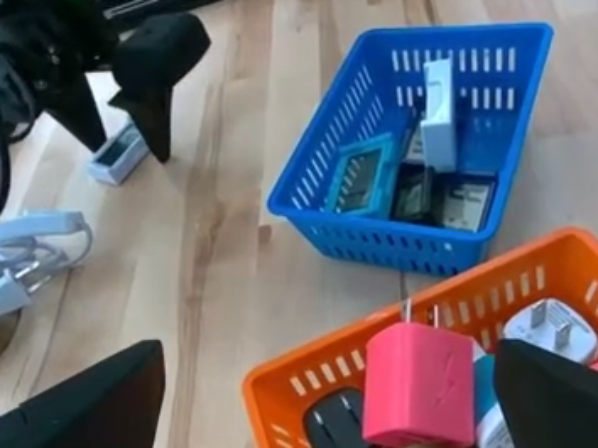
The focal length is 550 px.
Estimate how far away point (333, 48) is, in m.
0.447
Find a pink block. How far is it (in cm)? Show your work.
Location: (419, 362)
Endpoints: (418, 442), (421, 326)
Apparent span = √((421 - 418)² + (442 - 326)²) = 116 px
Real span ≈ 3.9 cm
Distance = focal length · real span / apparent span = 550 · 3.9 / 116 = 18.5 cm
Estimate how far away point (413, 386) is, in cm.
18.4
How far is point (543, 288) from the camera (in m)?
0.230
